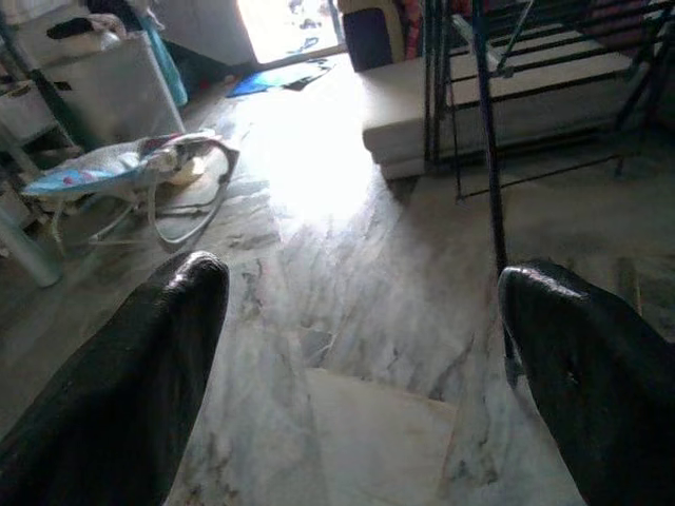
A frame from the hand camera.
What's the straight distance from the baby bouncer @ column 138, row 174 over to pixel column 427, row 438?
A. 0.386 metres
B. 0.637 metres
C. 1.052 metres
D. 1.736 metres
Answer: C
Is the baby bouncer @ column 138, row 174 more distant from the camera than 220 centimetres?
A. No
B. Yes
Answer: A
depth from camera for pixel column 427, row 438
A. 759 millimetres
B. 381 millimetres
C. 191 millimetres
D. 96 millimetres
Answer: A
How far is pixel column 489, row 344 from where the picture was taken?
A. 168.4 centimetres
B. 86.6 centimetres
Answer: B
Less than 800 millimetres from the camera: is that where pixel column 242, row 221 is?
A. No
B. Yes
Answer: A
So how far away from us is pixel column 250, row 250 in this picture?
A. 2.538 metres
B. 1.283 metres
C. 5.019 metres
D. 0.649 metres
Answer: B
